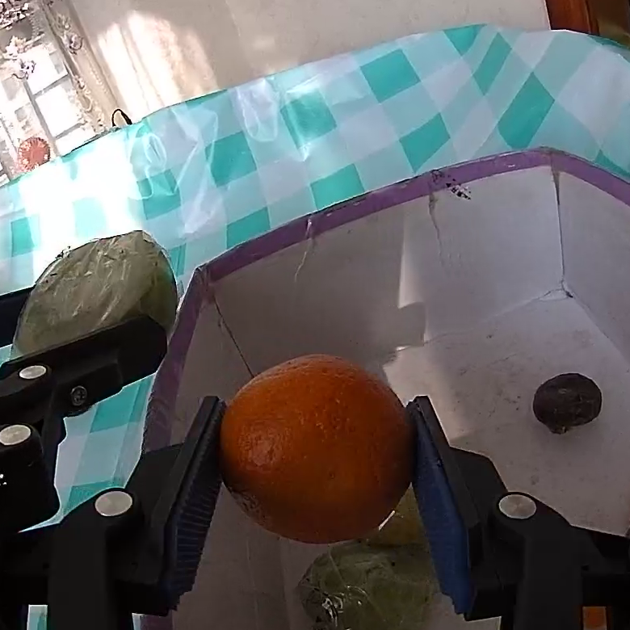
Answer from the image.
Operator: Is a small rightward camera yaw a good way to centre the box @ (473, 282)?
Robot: Yes
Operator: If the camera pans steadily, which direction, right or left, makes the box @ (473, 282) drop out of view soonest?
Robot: Left
